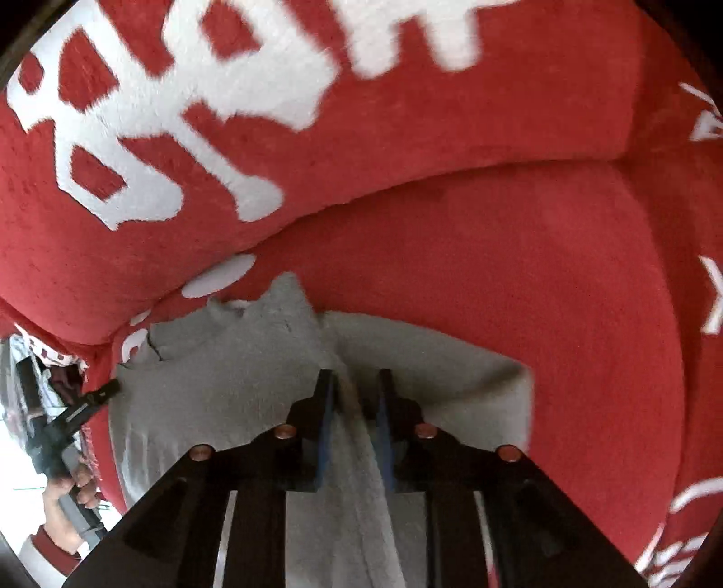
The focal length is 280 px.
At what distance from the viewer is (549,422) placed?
87 mm

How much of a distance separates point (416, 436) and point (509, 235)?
0.302 feet

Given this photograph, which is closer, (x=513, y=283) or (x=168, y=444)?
(x=513, y=283)

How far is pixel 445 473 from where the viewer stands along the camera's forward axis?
0.064 m

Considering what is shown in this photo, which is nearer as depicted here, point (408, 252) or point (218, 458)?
point (218, 458)

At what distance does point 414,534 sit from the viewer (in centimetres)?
9.2

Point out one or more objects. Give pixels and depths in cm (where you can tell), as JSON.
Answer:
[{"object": "sofa backrest", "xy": [316, 149]}, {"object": "garment", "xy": [217, 389], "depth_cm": 16.0}]

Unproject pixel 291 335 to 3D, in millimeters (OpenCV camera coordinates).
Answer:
(-34, 15, 145)

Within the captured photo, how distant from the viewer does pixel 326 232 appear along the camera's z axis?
0.491 feet

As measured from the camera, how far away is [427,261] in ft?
0.401

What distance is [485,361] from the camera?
10.3 centimetres

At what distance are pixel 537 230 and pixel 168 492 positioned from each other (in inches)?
6.60

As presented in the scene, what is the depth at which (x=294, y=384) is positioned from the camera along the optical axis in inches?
5.39

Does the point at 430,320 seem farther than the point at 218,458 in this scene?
Yes

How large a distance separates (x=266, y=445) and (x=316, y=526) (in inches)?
2.73

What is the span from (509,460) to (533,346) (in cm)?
5.1

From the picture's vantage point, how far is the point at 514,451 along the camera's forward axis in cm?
6.7

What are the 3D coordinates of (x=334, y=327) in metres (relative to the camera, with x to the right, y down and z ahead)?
(-0.010, 0.009, 0.135)
